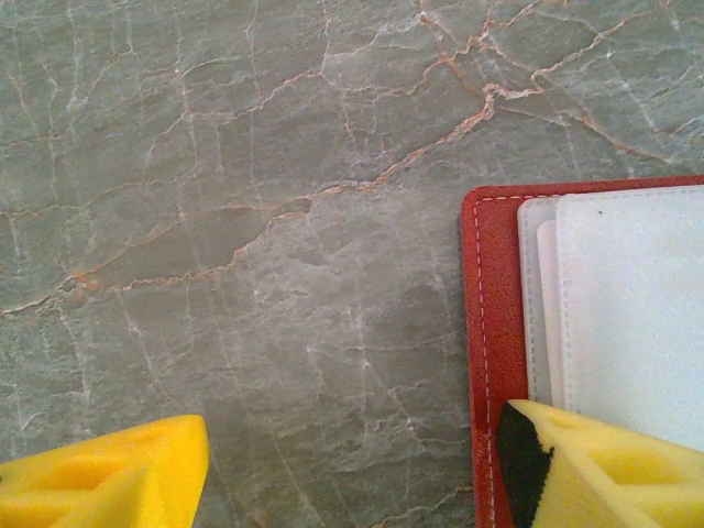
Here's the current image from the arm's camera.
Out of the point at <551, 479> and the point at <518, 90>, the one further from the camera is the point at <518, 90>.
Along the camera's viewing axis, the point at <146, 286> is 5 inches out.
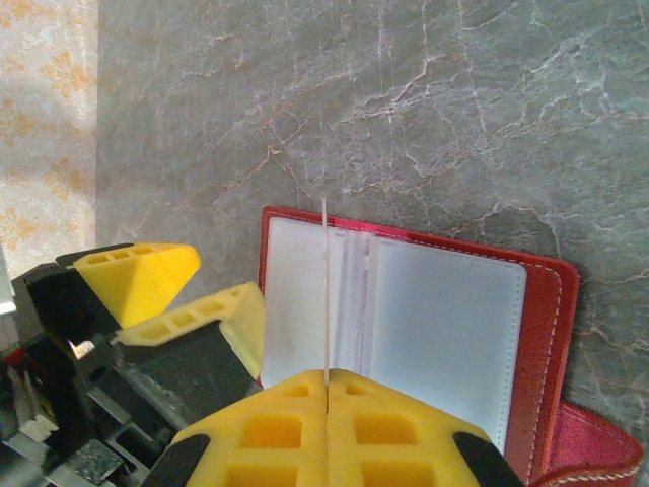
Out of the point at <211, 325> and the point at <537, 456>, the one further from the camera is the point at <211, 325>.
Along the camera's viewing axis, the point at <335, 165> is 7 inches out.
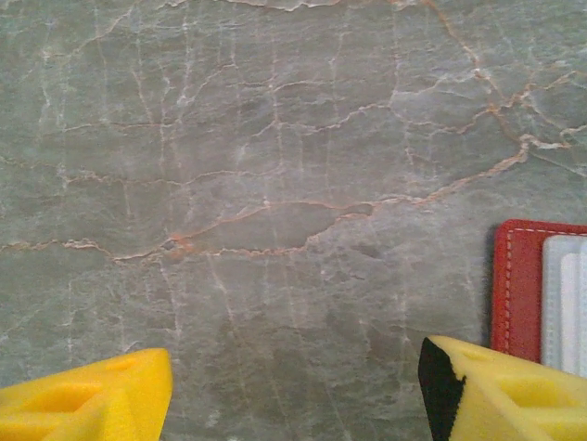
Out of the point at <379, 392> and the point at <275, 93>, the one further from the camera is the point at <275, 93>.
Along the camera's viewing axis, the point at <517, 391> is 3 inches out.
